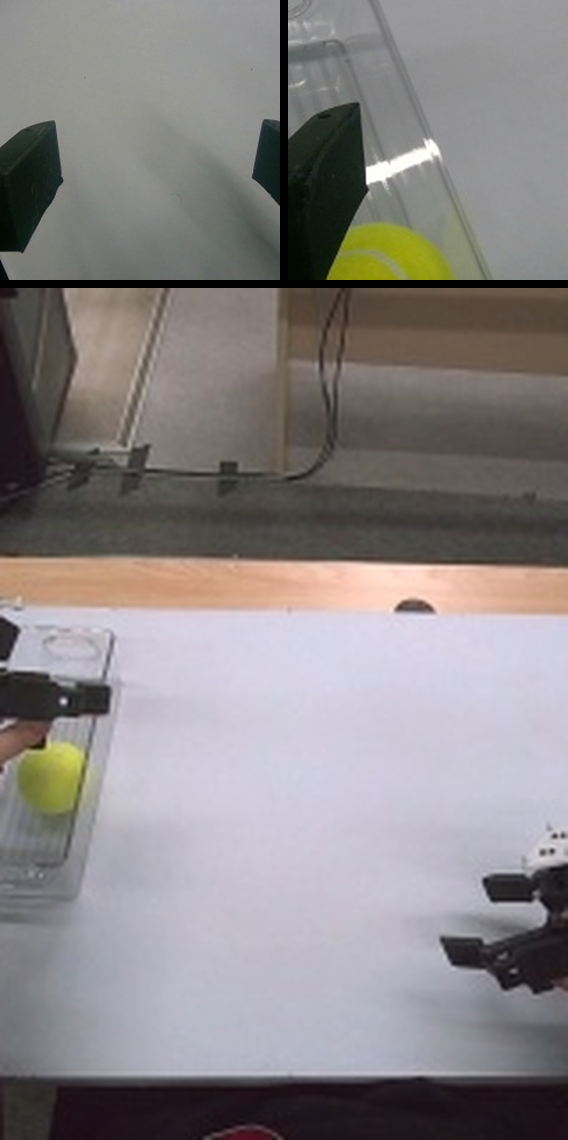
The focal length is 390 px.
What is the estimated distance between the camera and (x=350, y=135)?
92 millimetres

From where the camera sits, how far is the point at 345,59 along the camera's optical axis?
242 millimetres

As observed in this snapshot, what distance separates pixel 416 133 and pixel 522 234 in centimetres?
8.8

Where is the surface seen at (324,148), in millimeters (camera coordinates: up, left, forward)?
(-2, 21, 79)

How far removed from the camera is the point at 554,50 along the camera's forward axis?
282mm

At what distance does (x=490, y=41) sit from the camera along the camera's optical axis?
0.891 feet

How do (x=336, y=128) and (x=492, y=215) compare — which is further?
(x=492, y=215)

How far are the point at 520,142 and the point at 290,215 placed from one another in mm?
199

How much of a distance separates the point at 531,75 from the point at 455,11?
7.2cm

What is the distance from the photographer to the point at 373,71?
24.4 cm

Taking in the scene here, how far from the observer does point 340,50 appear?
243mm

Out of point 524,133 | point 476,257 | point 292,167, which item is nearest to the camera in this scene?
point 292,167

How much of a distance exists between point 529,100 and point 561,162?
0.157 feet

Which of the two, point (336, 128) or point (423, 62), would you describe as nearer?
point (336, 128)

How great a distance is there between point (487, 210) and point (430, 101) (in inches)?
2.99

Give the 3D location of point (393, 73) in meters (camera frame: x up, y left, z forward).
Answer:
(0.043, 0.022, 0.247)

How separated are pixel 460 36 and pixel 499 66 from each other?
0.114 feet

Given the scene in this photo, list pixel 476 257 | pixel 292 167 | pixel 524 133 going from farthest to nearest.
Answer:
1. pixel 524 133
2. pixel 476 257
3. pixel 292 167

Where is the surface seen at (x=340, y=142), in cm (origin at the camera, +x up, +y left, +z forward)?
(0.0, 1.9, 8.6)

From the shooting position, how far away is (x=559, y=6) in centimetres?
29.8

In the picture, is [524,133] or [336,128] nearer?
[336,128]

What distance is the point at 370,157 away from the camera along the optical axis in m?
0.23

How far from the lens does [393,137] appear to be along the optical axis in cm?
23.4
